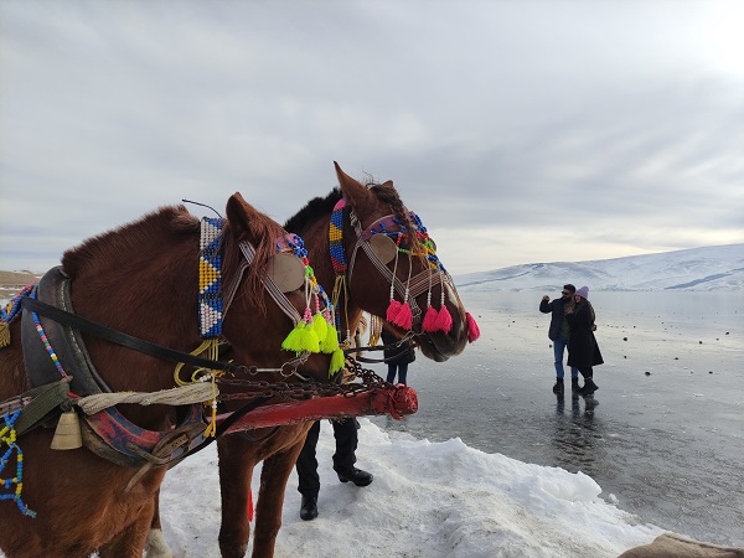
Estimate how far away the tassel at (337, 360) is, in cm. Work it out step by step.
Opposite edges: (338, 348), (335, 374)
True size ≈ 7.5 cm
Size in pixels = √((338 - 335)² + (374 - 348)²) = 26 px
Focal length ≈ 540 px
Distance = focal length × true size / size in pixels = 540 × 7.5 / 26 = 155.8 cm
